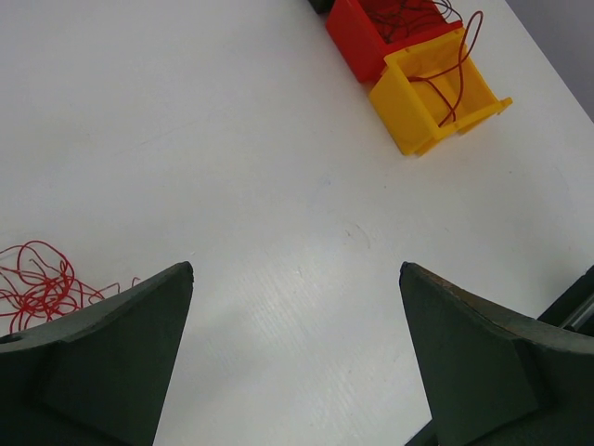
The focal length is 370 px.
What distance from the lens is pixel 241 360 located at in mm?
382

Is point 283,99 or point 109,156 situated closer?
point 109,156

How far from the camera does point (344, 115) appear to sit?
0.49 m

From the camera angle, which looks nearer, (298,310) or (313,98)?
(298,310)

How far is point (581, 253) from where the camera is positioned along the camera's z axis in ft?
1.77

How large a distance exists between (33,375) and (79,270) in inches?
13.77

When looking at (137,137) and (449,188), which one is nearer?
(137,137)

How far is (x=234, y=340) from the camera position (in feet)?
1.26

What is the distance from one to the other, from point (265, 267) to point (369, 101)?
27.4cm

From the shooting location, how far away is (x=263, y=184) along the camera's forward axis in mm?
435

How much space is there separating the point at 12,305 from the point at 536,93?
0.77 meters

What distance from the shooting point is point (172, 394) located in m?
0.36

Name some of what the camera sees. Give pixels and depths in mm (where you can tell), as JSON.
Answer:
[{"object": "red wire", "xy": [459, 60]}, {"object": "yellow bin", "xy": [433, 95], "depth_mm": 533}]

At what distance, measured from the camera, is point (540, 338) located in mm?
72

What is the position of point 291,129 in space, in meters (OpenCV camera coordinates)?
(-0.009, -0.126, 0.463)

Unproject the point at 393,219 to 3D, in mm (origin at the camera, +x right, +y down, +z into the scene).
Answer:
(121, -12, 470)

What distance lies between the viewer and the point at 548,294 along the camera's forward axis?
0.51 meters

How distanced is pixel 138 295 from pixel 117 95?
15.39 inches
